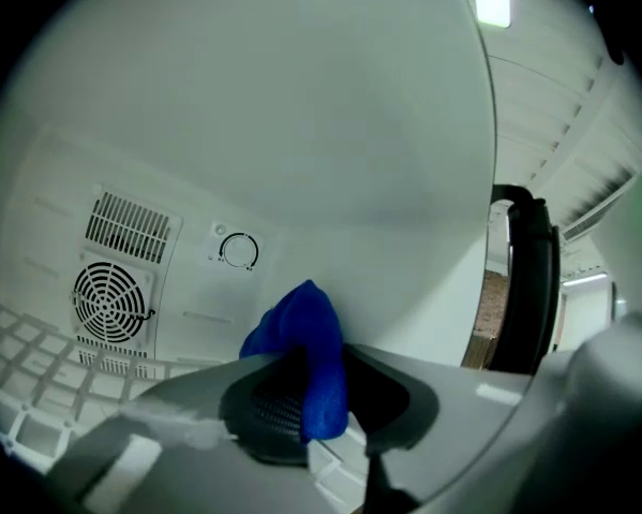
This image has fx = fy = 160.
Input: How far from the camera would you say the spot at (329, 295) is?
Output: 0.135 metres
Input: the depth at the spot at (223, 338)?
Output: 0.166 metres
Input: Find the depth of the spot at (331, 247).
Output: 0.151 metres
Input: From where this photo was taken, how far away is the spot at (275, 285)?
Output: 0.194 metres
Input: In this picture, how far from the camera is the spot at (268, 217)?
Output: 0.172 metres
